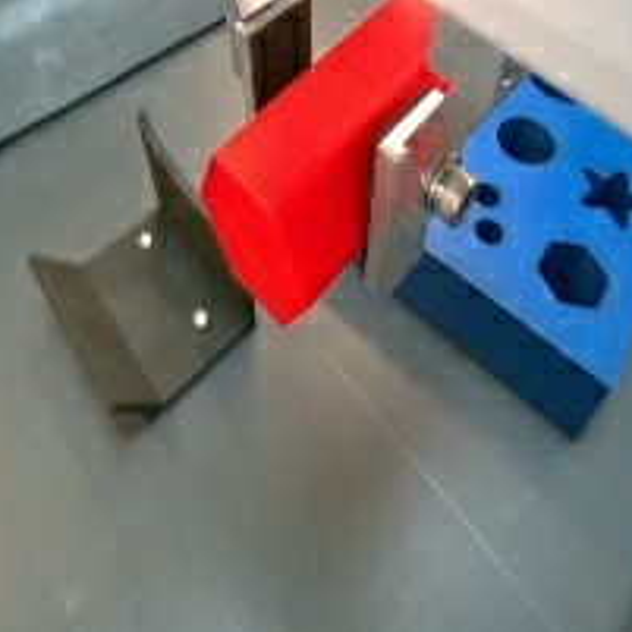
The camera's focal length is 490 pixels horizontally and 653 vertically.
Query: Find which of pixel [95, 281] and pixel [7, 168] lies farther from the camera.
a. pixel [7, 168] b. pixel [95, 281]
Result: a.
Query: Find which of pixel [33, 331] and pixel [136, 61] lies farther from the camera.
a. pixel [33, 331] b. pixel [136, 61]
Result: b.
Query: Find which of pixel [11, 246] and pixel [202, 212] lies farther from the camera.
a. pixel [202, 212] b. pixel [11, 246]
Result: b.
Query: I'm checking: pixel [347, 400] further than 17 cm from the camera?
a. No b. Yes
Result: b.
